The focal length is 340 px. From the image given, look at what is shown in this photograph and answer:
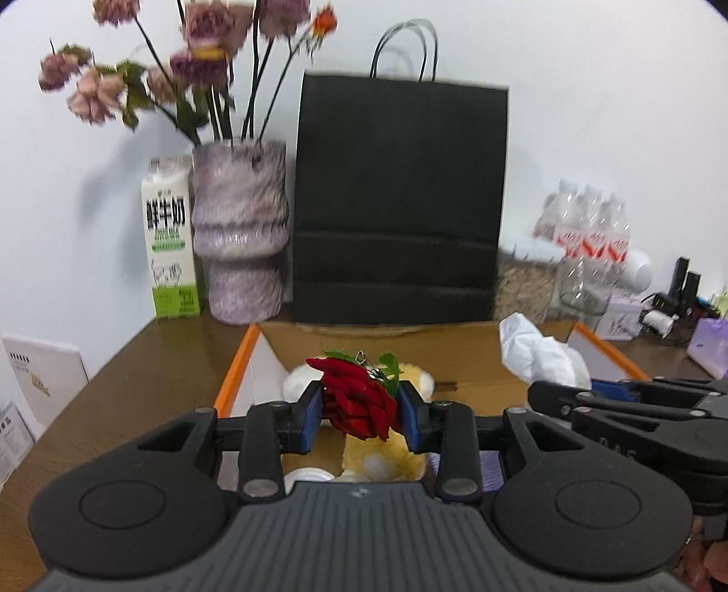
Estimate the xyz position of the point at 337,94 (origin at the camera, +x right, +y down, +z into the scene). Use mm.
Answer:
(-28, -248, 347)

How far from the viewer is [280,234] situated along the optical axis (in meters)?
0.42

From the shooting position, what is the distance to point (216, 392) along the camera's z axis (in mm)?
309

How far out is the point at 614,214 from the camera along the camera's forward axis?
0.47 meters

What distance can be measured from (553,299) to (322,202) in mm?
351

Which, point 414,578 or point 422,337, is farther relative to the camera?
point 422,337

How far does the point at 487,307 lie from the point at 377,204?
19.9 cm

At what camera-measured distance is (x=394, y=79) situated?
343 mm

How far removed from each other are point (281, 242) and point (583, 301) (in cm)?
43.5

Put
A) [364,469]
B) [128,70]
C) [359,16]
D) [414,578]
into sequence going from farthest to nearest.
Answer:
[359,16]
[128,70]
[364,469]
[414,578]

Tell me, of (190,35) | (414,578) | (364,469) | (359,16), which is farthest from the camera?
(359,16)

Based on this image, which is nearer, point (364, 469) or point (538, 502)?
point (538, 502)

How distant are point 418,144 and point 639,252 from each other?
0.48 metres

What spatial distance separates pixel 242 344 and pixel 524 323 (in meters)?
0.20

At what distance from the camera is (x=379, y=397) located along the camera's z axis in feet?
0.43

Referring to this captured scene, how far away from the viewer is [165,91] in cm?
32.4

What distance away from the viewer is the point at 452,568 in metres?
0.04

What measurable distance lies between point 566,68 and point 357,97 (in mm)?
393

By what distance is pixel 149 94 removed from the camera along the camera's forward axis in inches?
12.97

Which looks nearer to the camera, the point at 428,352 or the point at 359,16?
the point at 428,352

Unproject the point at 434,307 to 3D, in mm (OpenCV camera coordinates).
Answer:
(95, 3, 433)

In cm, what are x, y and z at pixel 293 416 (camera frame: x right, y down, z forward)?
(-2.1, 3.6, 10.2)

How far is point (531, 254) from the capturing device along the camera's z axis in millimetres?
403
